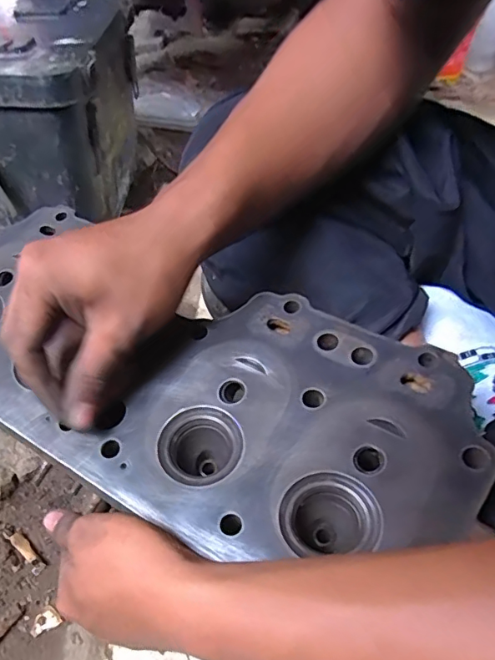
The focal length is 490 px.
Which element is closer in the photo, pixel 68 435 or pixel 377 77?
pixel 68 435

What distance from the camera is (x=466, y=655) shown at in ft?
0.493

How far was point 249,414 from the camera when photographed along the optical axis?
29.0 centimetres

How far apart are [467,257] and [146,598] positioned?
357 mm

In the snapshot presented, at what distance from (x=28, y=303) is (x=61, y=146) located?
0.370 meters

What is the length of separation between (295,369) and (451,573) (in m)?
0.154

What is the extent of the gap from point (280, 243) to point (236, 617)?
0.973 feet

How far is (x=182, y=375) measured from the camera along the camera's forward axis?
0.310 metres

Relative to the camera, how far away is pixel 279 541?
9.60 inches

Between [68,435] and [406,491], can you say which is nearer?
[406,491]

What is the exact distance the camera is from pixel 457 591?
0.536ft

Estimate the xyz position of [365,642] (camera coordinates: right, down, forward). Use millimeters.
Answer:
(42, 110, 161)

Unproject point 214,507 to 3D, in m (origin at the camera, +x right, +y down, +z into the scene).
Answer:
(-0.018, 0.099, 0.256)

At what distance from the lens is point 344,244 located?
1.312 feet

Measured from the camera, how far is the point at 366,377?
300mm

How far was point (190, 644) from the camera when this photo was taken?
189 millimetres

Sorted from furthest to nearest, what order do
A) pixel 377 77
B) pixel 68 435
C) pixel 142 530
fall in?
1. pixel 377 77
2. pixel 68 435
3. pixel 142 530

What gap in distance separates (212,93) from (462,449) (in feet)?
4.029

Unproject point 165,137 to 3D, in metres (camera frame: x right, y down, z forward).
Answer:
(-0.168, -0.357, 1.028)

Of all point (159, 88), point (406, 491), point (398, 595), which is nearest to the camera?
point (398, 595)

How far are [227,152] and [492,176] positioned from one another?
0.731 feet

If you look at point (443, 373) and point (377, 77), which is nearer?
point (443, 373)

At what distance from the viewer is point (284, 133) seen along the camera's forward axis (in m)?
0.333
